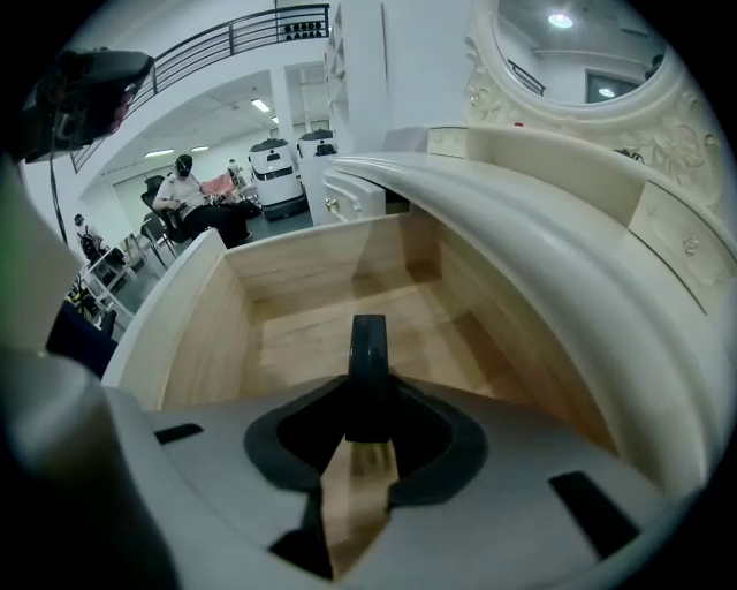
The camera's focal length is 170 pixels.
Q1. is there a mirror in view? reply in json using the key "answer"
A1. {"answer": "yes"}

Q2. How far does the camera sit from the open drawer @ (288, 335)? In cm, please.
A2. About 17.5 centimetres.

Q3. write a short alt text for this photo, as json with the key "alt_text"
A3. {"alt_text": "wrist camera view of a gripper over an empty wooden drawer in a cream vanity, with a person seated in the background"}

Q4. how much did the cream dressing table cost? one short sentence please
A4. i can't tell what it cost from a photo.

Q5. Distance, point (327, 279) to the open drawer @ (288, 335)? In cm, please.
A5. About 8.4 centimetres.

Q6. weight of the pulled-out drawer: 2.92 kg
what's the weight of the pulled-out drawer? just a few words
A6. 2.92 kg

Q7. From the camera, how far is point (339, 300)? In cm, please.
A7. About 20.7 centimetres.

